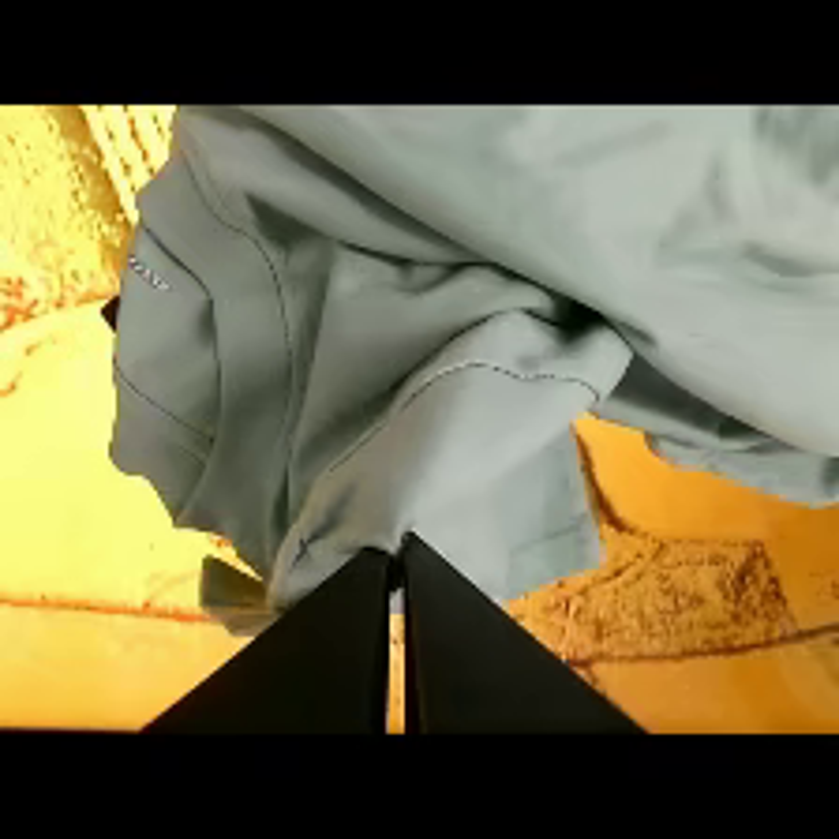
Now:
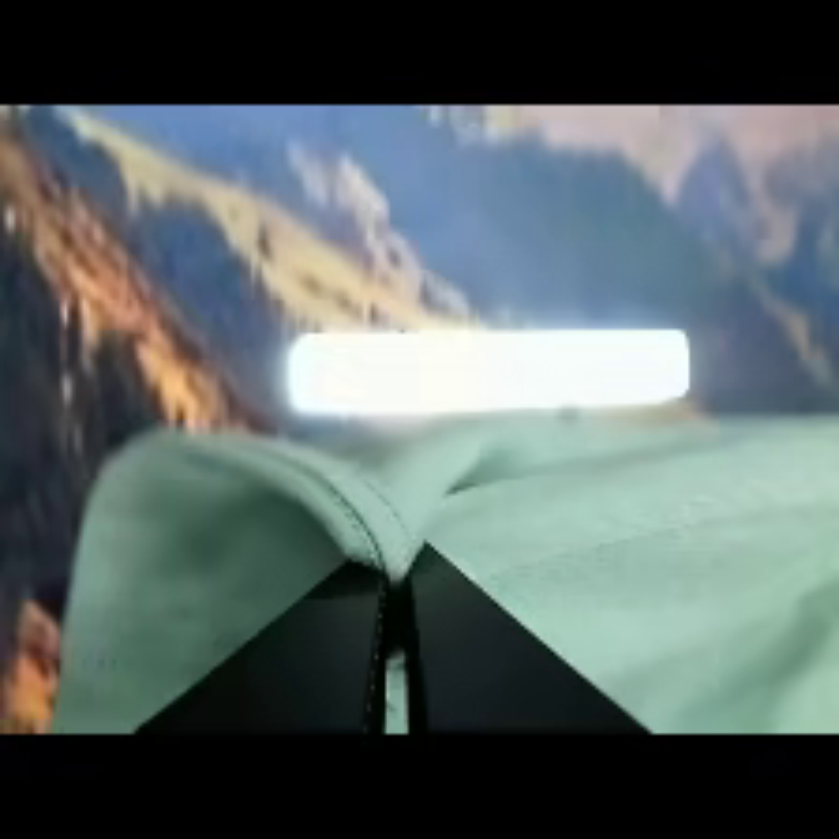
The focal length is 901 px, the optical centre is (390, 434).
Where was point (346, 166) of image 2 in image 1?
out of view
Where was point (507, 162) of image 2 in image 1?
out of view
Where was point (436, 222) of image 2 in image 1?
out of view
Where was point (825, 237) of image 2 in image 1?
out of view
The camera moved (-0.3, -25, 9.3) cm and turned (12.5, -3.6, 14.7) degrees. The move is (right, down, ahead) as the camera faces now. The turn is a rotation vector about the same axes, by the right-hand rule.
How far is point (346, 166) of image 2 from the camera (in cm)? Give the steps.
In image 1: out of view, so can't triangulate
Depth ~ 24.5 cm
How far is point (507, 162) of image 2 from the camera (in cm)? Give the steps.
In image 1: out of view, so can't triangulate
Depth ~ 25.4 cm
